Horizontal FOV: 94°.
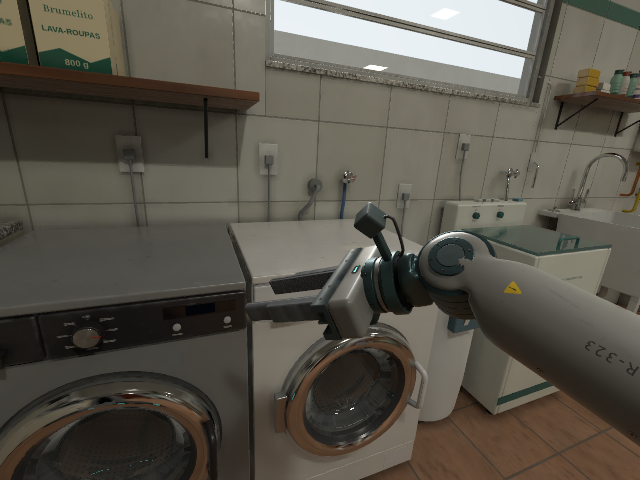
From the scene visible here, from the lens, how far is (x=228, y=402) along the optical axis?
2.502 feet

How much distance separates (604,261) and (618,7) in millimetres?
1469

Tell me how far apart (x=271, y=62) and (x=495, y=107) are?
1.167m

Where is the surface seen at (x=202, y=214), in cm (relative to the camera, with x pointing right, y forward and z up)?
(-45.8, 117.3, 9.9)

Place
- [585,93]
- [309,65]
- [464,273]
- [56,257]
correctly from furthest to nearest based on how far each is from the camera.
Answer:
[585,93] > [309,65] > [56,257] > [464,273]

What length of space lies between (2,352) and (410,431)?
1182 millimetres

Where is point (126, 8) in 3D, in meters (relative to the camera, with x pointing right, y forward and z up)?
(-0.594, 0.923, 0.710)

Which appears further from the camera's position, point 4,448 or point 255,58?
point 255,58

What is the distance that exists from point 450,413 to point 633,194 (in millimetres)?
2235

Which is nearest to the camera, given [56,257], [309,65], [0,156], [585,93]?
[56,257]

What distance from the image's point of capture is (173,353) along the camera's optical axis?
26.51 inches

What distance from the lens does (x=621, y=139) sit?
2002mm

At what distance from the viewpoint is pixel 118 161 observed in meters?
1.018

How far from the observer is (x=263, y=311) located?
393 millimetres

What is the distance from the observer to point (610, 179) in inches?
82.02

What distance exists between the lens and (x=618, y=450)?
126.6cm

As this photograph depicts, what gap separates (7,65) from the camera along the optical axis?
683 millimetres

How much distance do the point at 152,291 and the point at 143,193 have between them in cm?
60.9

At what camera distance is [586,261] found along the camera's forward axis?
127.5 cm

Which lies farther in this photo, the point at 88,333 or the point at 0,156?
the point at 0,156

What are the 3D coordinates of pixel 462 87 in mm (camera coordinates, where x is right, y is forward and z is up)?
(713, 1505, 763)

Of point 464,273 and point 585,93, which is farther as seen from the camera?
point 585,93

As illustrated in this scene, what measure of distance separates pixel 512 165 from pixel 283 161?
1.332 meters
